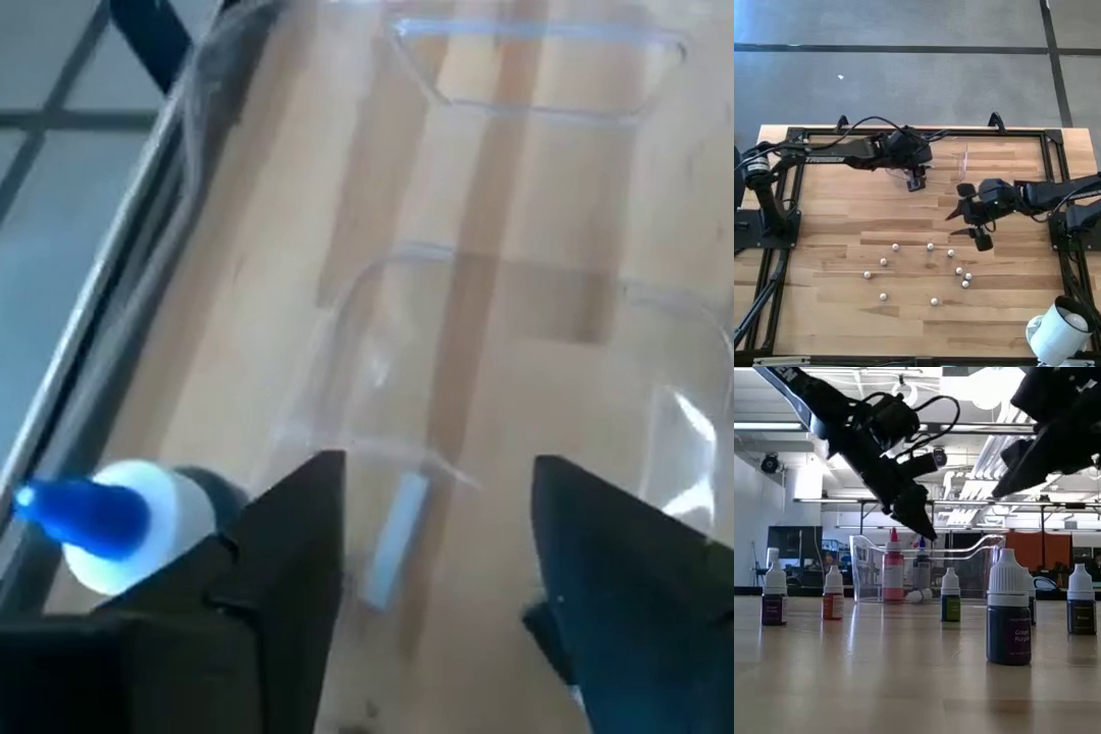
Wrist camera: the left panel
In this picture, how far from the camera is the spot at pixel [223, 101] (millimeters)? Number only. 321
Find the distance between the blue-tipped bottle near [113, 518] and the camera. Give it in millimeters. Number only. 123
The spot at pixel [467, 147] is how far from the camera (millimeters)? Number only. 272
Let me know the depth of the spot at pixel [376, 573]. Give it in millimeters. Number only. 210
Identify whichever of the spot at pixel [526, 567] and the spot at pixel [266, 76] lies farther from the camera. spot at pixel [266, 76]
I'm wondering how far the spot at pixel [149, 219] is from the blue-tipped bottle near [113, 518]. Give it in millimeters. Number only. 196
I want to know how far the spot at pixel [149, 219] is from the camera. Give it in millimeters. Number only. 290
distance camera the spot at pixel [164, 336]
Give it in millimeters. Number only. 274
